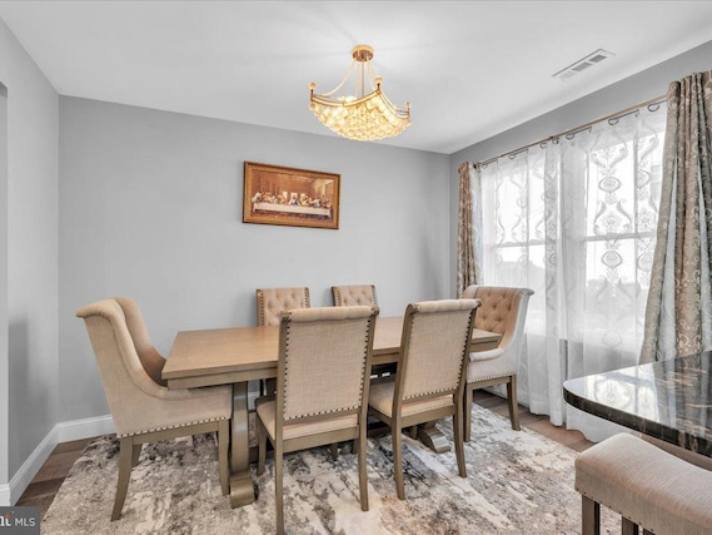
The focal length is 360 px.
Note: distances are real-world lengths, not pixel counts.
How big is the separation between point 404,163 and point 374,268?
4.01 ft

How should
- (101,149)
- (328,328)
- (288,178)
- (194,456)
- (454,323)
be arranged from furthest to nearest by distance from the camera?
(288,178)
(101,149)
(194,456)
(454,323)
(328,328)

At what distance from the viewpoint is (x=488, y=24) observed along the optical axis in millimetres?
1985

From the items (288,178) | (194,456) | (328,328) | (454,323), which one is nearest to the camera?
(328,328)

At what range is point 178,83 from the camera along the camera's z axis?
259 cm

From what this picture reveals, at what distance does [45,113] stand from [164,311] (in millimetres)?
1593

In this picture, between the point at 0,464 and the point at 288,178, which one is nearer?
the point at 0,464

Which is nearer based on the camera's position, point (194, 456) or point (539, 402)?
point (194, 456)

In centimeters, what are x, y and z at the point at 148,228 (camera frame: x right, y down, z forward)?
(-169, -32, 295)

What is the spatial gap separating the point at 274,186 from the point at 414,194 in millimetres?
1581

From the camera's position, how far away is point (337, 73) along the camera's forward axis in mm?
2481

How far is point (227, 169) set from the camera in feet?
10.5

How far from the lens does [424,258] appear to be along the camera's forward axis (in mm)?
4117

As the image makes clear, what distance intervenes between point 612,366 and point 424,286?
1913mm

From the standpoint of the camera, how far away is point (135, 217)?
2919 millimetres

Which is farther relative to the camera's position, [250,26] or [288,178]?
[288,178]

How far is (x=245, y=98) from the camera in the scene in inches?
111

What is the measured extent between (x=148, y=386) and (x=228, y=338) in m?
0.63

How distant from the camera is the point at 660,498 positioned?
89 centimetres

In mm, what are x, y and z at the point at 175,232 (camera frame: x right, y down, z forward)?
(-1506, -294, 3037)

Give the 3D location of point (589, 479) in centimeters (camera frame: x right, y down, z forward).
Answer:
(66, 60, 103)

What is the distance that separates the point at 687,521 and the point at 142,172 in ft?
11.6

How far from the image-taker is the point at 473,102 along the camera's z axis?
9.66 ft
